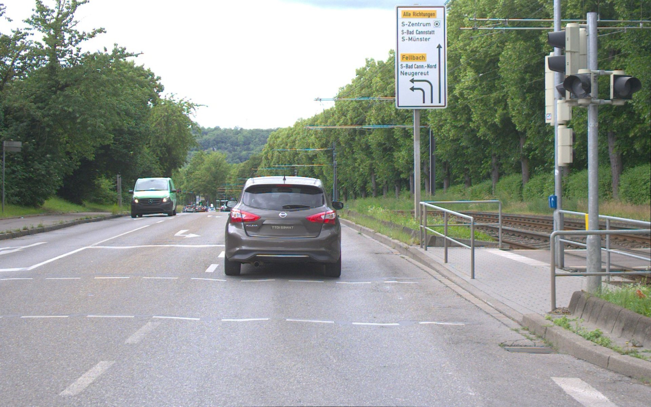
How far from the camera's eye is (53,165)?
5025cm

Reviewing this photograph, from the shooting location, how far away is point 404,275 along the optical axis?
1813 centimetres

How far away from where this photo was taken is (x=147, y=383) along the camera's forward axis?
8.50m

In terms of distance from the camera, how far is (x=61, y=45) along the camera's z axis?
5170 centimetres

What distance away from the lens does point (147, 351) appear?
10227mm

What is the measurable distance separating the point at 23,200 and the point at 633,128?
25385 mm

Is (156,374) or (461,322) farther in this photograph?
(461,322)

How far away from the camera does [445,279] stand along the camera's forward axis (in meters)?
17.7

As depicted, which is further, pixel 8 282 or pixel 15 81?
pixel 15 81

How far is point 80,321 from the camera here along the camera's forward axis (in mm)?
12096

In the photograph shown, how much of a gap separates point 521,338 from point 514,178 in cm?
5630

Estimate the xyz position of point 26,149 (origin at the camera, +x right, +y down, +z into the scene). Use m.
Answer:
(-11.02, -1.84, 43.21)

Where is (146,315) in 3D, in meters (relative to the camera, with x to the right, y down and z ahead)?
(-1.92, 1.25, 12.65)

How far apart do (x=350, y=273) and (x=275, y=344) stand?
651cm

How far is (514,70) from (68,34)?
20515 mm

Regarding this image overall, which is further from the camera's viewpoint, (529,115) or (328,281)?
(529,115)

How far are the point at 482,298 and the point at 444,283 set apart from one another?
1887mm

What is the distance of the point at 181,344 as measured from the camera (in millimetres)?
10687

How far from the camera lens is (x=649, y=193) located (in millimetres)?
43922

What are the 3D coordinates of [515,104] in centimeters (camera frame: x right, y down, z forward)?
(1007, -493, 6092)

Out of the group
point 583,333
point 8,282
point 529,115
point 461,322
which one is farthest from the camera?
point 529,115

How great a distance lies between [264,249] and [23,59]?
37819 mm

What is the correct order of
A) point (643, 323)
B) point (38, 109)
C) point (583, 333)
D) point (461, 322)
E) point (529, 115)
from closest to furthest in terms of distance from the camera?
point (643, 323), point (583, 333), point (461, 322), point (38, 109), point (529, 115)
